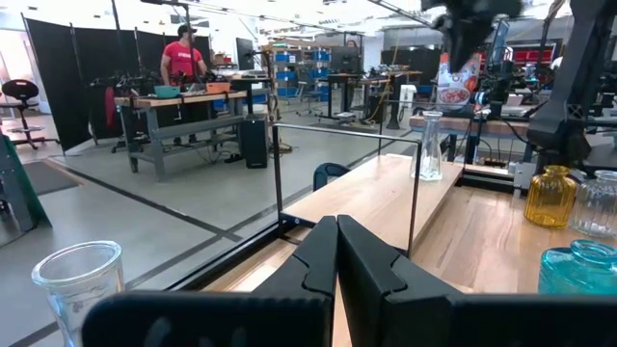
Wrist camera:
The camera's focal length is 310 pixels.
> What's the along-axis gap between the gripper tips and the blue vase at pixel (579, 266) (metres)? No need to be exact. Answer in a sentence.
The forward offset of the blue vase at pixel (579, 266) from the gripper's fingertips along the gripper's pointing direction is 0.14 m.
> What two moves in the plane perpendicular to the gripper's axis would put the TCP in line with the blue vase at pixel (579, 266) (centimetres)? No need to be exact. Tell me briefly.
Move the gripper 24 cm right and 12 cm down.
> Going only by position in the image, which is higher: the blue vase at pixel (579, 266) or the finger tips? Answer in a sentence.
The finger tips are higher in the image.
